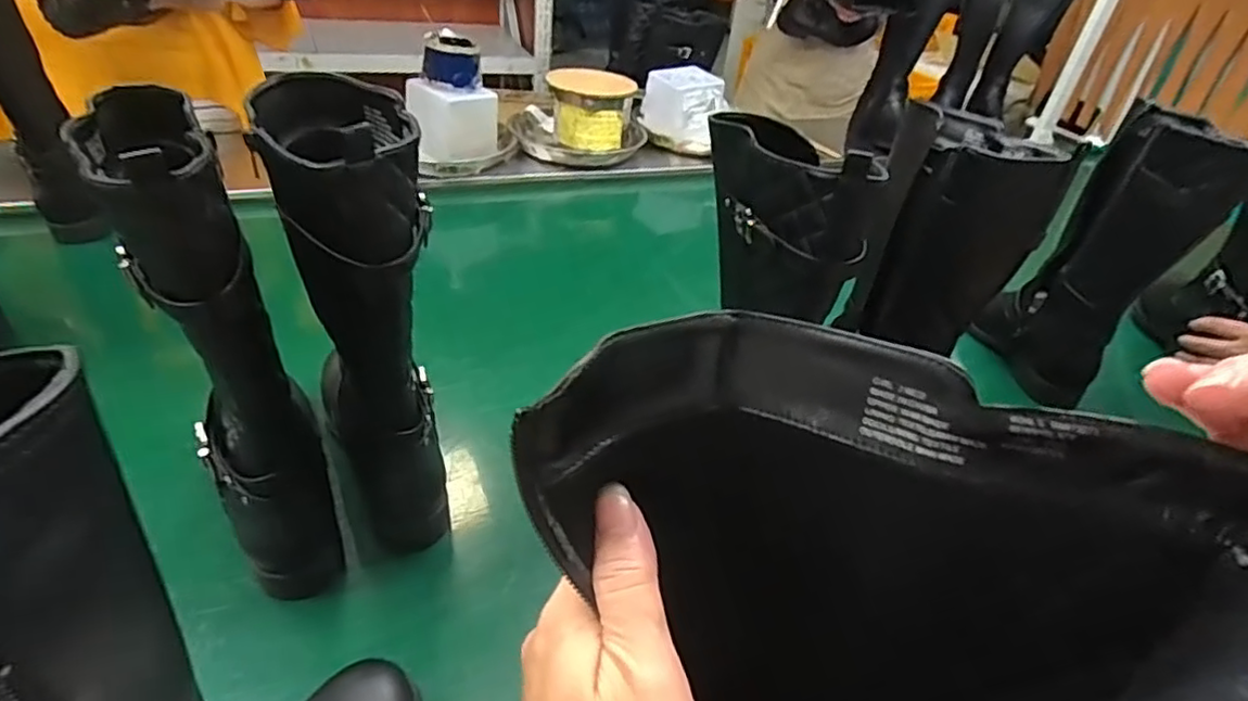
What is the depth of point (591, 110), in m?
1.158
